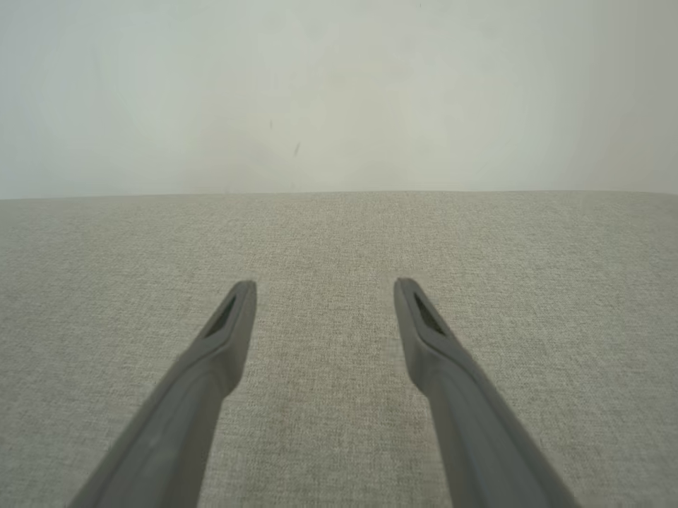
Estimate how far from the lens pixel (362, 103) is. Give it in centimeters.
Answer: 45.1 centimeters
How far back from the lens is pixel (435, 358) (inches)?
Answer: 3.2 inches
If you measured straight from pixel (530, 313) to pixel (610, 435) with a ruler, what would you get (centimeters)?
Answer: 6.8 centimeters
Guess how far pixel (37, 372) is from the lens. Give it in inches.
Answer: 6.7 inches
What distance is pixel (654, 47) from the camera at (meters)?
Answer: 0.385 meters
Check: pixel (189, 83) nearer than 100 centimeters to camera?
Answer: Yes
